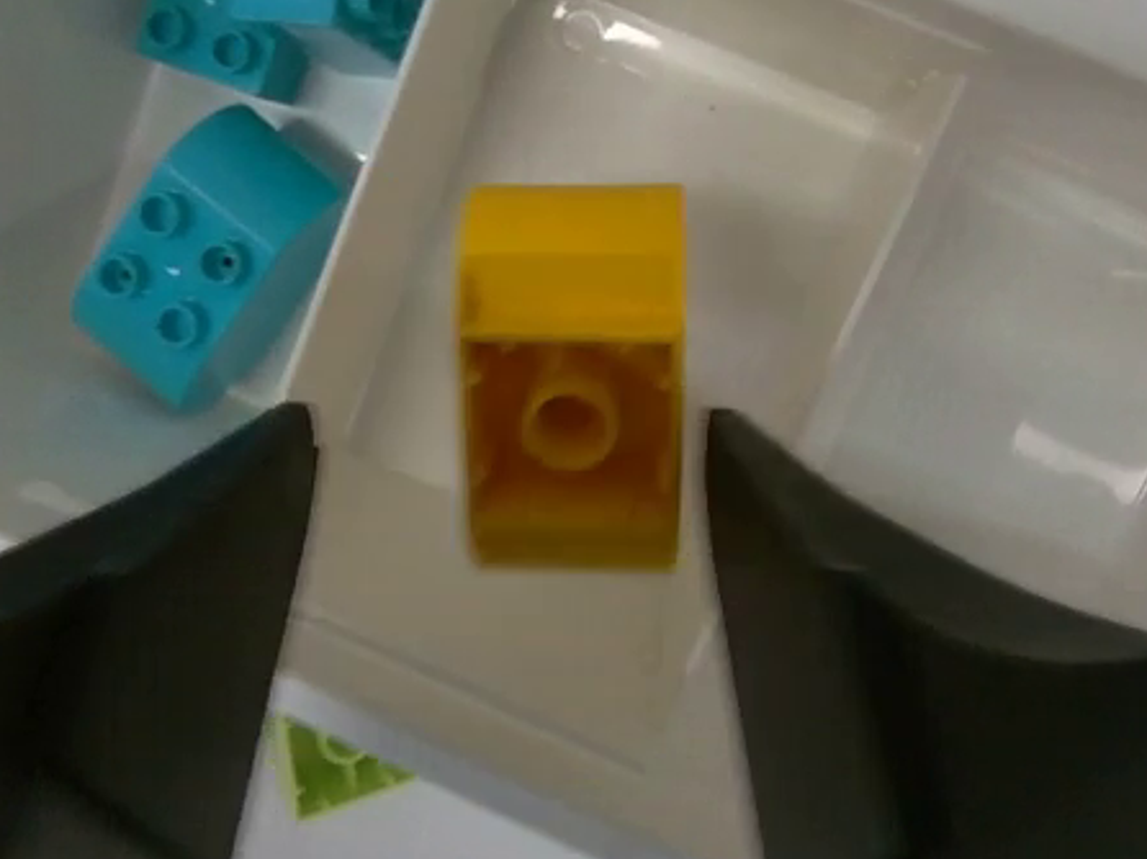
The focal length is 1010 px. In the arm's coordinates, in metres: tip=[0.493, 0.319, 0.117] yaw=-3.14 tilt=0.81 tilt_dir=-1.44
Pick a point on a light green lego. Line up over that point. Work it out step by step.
Light green lego: at (325, 775)
Going straight down, the gripper lands at: (505, 428)
Gap right in the image ≈ -0.055 m
Gap up in the image ≈ -0.097 m
Image right, in the arm's axes = (cos(yaw), sin(yaw)) = (cos(-3.14), sin(-3.14)) = (-1.000, -0.002)
Image up, in the arm's axes = (-sin(yaw), cos(yaw)) = (0.002, -1.000)
Move = gap right × image right + gap up × image up = -0.055 × (-1.000, -0.002) + (-0.097) × (0.002, -1.000) = (0.055, 0.097) m
New position = tip + move = (0.493, 0.319) + (0.055, 0.097) = (0.548, 0.416) m
Distance to move = √(0.055² + 0.097²) = 0.112 m
Lined up before moving (within 0.02 m)? 0.112 ≥ 0.02, so no
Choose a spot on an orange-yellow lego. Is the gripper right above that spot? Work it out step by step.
Orange-yellow lego: at (569, 291)
Going straight down, the gripper lands at: (505, 428)
Gap right in the image ≈ 0.011 m
Gap up in the image ≈ 0.021 m
Image right, in the arm's axes = (cos(yaw), sin(yaw)) = (cos(-3.14), sin(-3.14)) = (-1.000, -0.002)
Image up, in the arm's axes = (-sin(yaw), cos(yaw)) = (0.002, -1.000)
Move = gap right × image right + gap up × image up = 0.011 × (-1.000, -0.002) + 0.021 × (0.002, -1.000) = (-0.011, -0.021) m
New position = tip + move = (0.493, 0.319) + (-0.011, -0.021) = (0.482, 0.298) m
Distance to move = √((-0.011)² + (-0.021)²) = 0.024 m
Lined up (within 0.02 m)? 0.024 ≥ 0.02, so no
